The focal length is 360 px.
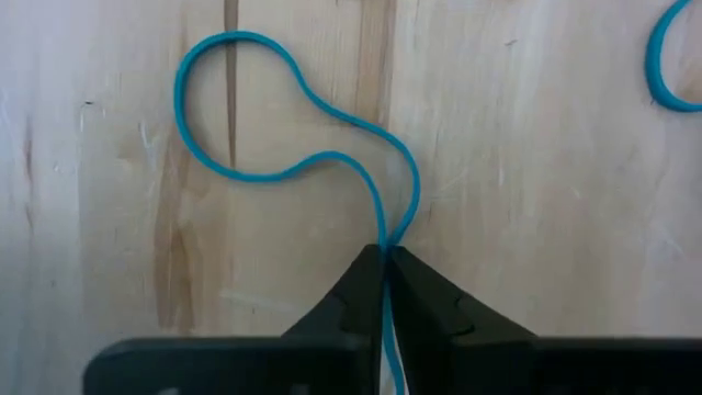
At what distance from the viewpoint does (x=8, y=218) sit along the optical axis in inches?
3.30

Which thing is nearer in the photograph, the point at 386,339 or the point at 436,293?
the point at 436,293

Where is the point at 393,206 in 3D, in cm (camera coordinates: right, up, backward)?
(1.0, -0.2, -9.1)

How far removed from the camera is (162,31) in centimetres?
7.8

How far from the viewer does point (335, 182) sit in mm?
88

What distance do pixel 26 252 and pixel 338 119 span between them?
8.3 cm

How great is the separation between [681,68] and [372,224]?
8.8 cm

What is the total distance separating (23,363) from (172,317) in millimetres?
40

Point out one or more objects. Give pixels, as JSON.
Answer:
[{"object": "thin blue-green rubber band", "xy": [287, 121]}]

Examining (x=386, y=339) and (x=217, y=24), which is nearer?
(x=217, y=24)

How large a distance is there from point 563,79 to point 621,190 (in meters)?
0.04

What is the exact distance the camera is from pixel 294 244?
0.298 ft

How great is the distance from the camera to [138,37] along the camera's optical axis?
7.8cm

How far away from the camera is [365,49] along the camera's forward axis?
82mm

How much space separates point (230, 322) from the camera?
94 millimetres

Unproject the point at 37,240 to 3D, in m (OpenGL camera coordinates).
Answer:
(-0.077, -0.010, -0.085)

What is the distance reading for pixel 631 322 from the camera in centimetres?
10.4
